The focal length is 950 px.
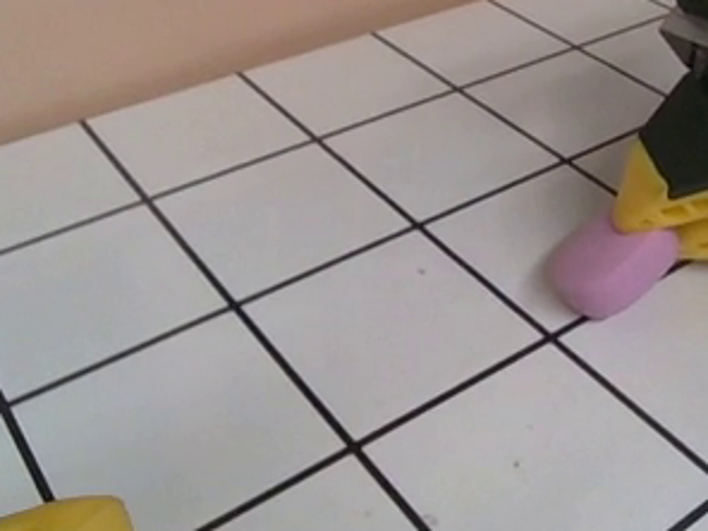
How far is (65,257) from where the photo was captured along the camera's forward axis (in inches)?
18.52

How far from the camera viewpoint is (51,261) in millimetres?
470

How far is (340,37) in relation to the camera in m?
0.649

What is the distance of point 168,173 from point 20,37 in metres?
0.112

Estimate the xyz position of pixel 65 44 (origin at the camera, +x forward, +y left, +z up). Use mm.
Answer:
(553, 160, 125)

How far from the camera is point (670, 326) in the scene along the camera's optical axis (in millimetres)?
404

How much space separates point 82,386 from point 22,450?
35 mm

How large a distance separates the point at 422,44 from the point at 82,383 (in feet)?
1.097

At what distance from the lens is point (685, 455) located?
13.85 inches

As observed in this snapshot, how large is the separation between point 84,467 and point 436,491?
131 millimetres

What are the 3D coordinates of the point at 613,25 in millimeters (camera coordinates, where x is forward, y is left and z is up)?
(640, -183, 169)

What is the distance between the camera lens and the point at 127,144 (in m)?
0.547

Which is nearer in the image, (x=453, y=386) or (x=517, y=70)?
(x=453, y=386)

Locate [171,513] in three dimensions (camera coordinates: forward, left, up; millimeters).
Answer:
(353, 63, -87)

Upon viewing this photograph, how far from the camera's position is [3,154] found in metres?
0.546

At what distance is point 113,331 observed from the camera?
428 mm

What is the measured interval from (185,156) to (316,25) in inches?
6.16

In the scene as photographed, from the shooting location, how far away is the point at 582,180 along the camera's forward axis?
1.625 ft

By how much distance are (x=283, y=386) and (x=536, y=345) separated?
10.7cm
